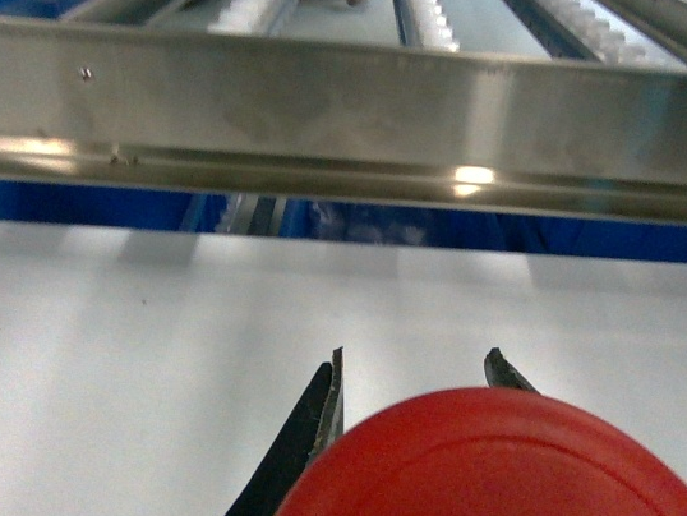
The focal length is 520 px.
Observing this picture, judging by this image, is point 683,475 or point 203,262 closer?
point 683,475

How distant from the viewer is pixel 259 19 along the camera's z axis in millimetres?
519

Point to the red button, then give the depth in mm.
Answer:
[507,488], 64 mm

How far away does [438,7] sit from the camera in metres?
0.466

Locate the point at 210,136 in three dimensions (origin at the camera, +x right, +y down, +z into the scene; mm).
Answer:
(-78, -71, 306)

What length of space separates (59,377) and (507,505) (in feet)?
1.121

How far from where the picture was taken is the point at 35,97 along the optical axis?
29.6 centimetres

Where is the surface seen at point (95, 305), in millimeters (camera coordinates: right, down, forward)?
(-176, 34, 372)

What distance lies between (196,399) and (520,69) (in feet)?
0.887

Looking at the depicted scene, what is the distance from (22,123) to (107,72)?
0.224 feet

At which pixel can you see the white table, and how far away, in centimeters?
(138, 373), 33.7 centimeters

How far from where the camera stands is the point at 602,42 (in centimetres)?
45.9

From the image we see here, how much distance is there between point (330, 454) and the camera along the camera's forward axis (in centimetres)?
6.8

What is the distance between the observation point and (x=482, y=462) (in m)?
0.066

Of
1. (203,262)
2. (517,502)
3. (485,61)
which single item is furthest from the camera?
(203,262)

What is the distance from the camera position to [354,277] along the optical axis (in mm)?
398

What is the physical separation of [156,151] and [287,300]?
0.135 metres

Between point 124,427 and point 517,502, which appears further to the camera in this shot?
point 124,427

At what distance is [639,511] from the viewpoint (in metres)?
0.061
